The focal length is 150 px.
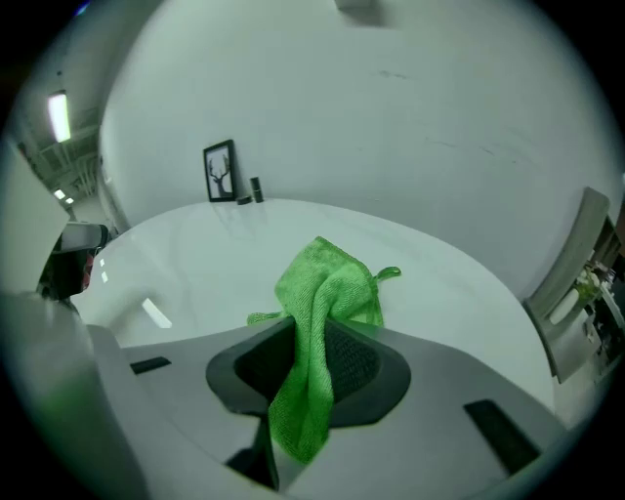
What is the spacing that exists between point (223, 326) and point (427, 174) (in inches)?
20.11

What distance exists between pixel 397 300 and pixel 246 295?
178 millimetres

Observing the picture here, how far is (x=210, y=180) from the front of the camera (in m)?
0.466

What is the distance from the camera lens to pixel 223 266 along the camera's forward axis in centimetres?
20.9

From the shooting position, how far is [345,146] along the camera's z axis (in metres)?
0.335

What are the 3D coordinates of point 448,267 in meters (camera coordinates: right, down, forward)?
(0.208, 0.032, 0.179)

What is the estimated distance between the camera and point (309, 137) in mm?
343

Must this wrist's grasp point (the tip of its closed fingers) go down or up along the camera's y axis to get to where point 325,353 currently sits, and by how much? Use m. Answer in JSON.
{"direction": "down", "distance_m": 0.029}

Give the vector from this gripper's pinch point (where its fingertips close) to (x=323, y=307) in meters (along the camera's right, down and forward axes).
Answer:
(0.015, -0.006, 0.003)

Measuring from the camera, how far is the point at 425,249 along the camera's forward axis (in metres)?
0.217

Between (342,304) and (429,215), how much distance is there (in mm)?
420

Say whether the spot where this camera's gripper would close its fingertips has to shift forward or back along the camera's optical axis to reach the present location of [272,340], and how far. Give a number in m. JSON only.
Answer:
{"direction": "back", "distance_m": 0.029}

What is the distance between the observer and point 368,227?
284mm

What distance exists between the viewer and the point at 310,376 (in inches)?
3.76

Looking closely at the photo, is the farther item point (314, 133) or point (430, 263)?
point (314, 133)

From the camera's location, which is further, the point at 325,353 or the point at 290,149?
the point at 290,149

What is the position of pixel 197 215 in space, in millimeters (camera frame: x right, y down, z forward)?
(-376, -101, 402)

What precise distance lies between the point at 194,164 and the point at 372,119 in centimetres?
66.2

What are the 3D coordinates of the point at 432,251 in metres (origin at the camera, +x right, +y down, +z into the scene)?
(0.201, 0.009, 0.211)

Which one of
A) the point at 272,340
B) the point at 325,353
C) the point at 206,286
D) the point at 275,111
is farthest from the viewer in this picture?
the point at 275,111

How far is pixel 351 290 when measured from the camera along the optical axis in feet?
0.367

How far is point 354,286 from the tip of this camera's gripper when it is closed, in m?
0.045

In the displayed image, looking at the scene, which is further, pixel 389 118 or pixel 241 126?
pixel 241 126

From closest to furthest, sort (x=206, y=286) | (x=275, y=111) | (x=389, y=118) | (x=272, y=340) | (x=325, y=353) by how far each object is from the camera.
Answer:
(x=272, y=340) < (x=325, y=353) < (x=206, y=286) < (x=389, y=118) < (x=275, y=111)

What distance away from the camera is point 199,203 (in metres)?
0.519

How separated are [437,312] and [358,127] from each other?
40.7 cm

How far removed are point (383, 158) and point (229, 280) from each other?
0.423m
